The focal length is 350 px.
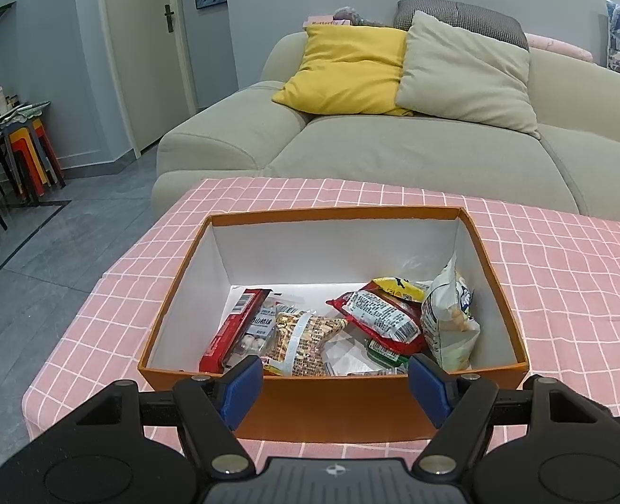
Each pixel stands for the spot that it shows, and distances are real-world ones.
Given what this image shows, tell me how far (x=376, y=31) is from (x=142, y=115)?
6.069 feet

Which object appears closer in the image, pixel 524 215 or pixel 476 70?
pixel 524 215

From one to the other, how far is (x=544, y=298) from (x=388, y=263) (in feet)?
0.720

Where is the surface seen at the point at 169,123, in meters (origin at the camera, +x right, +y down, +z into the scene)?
(-1.113, -1.024, 2.511)

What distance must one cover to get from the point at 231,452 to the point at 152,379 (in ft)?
0.694

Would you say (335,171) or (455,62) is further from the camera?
(455,62)

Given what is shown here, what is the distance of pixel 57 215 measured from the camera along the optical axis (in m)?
1.710

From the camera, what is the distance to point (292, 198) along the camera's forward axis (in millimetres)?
635

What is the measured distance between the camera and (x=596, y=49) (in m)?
0.919

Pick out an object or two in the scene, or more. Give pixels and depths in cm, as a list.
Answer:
- yellow packet (402, 287): 36.8 cm
- orange box (333, 409): 24.2 cm
- beige cushion (466, 77): 87.8 cm
- yellow cushion (347, 72): 98.7 cm
- red packet (380, 314): 34.8 cm
- red bar (232, 323): 36.6 cm

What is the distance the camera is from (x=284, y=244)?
413 millimetres

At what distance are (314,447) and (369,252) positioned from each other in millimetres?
226

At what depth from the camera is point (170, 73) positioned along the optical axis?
7.788 feet

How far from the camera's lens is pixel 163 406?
8.5cm

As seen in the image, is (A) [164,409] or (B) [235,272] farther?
(B) [235,272]

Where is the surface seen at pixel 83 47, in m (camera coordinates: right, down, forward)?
(-1.354, -1.228, 1.501)

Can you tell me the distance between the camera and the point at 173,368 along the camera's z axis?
28.8 cm

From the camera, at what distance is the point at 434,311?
28.8cm
